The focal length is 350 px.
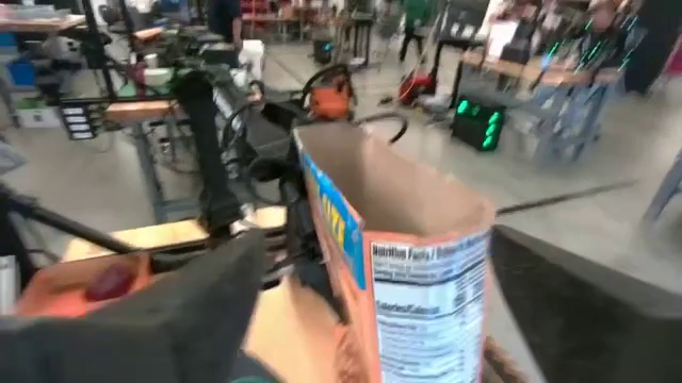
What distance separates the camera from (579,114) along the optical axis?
3233 millimetres

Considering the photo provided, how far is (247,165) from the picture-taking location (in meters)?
0.486

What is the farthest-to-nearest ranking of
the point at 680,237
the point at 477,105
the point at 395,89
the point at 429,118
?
1. the point at 395,89
2. the point at 429,118
3. the point at 477,105
4. the point at 680,237

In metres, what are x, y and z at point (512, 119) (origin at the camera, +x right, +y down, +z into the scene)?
(1.753, -0.723, 3.506)

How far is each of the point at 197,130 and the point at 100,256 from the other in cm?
34.4

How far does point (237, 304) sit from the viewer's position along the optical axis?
0.088 meters

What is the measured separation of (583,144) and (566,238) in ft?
5.071

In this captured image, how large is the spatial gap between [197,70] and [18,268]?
512 mm

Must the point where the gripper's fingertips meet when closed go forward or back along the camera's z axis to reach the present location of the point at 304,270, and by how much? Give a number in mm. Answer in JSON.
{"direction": "forward", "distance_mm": 298}

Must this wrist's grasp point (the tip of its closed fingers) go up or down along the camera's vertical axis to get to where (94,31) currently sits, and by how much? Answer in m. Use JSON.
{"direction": "up", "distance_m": 0.838}

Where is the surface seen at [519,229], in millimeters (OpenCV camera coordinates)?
(1272, 274, 2438)

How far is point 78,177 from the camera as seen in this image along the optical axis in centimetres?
288.7

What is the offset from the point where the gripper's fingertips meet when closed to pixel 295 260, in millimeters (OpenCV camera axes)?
(-63, 65, 306)

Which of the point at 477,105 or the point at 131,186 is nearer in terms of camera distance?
the point at 131,186

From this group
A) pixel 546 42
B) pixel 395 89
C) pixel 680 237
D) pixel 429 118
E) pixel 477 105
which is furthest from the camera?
pixel 395 89

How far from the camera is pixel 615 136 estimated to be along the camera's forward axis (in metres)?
4.050

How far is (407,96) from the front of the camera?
4749 mm

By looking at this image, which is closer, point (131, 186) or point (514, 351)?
point (514, 351)

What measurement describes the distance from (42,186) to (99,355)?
11.694ft

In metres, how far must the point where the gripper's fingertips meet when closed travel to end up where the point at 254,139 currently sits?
0.407

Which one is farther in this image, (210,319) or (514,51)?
(514,51)

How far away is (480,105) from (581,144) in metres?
1.041

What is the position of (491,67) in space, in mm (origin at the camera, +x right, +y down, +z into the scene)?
(1499, -1216, 3395)

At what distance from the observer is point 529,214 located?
2.603 m

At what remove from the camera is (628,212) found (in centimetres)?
266.8

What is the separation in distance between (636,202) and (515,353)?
2128mm

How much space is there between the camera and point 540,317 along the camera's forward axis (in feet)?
0.276
